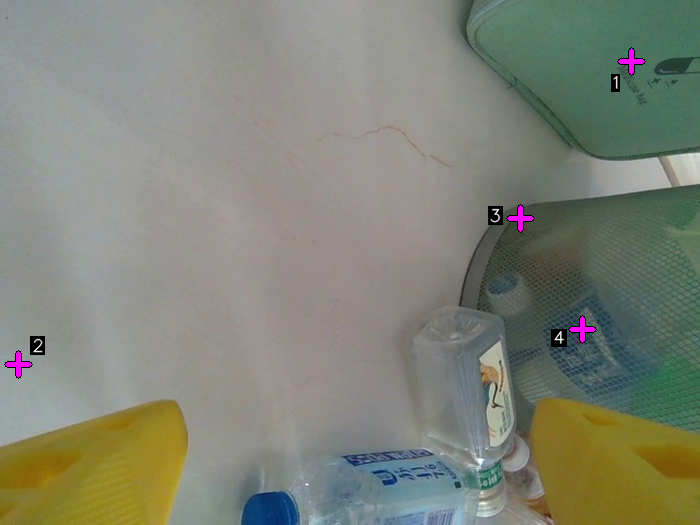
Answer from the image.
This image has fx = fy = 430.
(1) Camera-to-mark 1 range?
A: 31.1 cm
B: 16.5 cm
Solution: A
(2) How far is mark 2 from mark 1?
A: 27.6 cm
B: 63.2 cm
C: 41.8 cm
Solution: C
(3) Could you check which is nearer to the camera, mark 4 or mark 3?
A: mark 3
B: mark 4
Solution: B
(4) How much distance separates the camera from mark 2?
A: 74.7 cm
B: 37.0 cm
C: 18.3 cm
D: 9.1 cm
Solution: C
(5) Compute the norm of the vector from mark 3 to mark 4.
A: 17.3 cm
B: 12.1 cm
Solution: B
